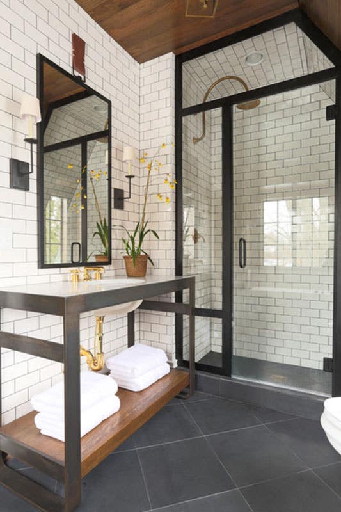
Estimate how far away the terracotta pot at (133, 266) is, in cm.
242.4
